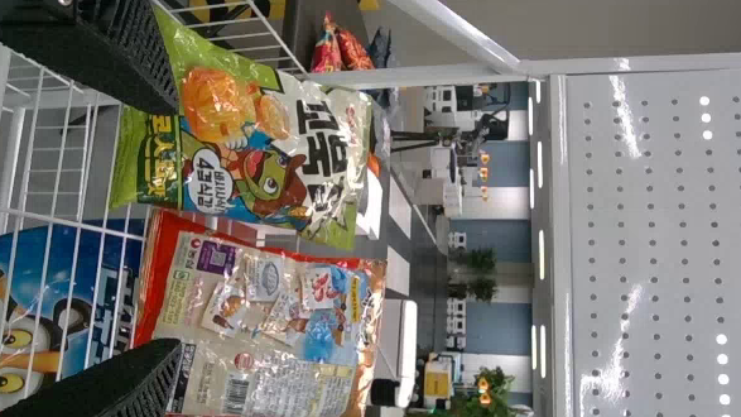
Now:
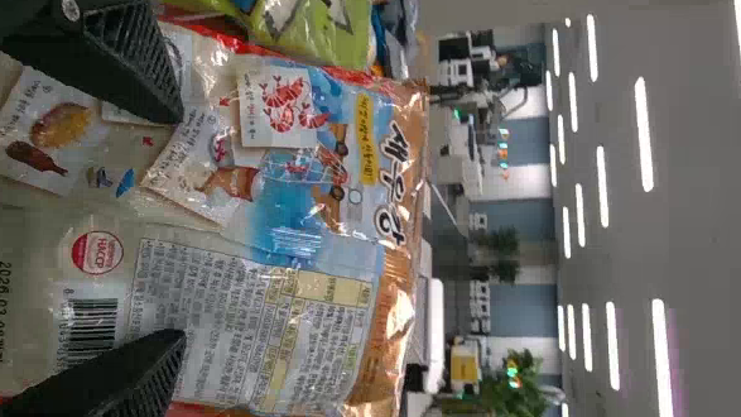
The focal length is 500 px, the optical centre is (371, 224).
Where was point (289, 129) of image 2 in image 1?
[322, 300]
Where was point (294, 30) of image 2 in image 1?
[320, 234]
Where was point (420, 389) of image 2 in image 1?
[392, 404]
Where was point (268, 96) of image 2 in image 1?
[313, 285]
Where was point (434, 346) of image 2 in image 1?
[406, 364]
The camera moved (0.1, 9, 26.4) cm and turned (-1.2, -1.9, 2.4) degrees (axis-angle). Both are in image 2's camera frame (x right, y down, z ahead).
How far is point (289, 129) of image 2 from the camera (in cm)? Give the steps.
Same point in image 1: (322, 300)
Lens distortion: small
Without the rotation = (322, 300) rotated by (1.2, 1.9, -2.4) degrees = (342, 291)
Parallax in y = 291 - 129 = 162 px
Pixels from centre = 291 - 224 = 67 px
Depth = (focal length × move down - pixels from centre × move ahead) / parallax = (500 × 9 - 67 × 26.4) / 162 = (4500 - 1768.8) / 162 = 2731.2 / 162 = 16.9 cm
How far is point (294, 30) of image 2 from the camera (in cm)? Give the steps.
Same point in image 1: (320, 234)
Lens distortion: small
Without the rotation = (320, 234) rotated by (1.2, 1.9, -2.4) degrees = (337, 225)
Parallax in y = 225 - 30 = 195 px
Pixels from centre = 225 - 224 = 1 px
Depth = (focal length × move down - pixels from centre × move ahead) / parallax = (500 × 9 - 1 × 26.4) / 195 = (4500 - 26.4) / 195 = 4473.6 / 195 = 22.9 cm
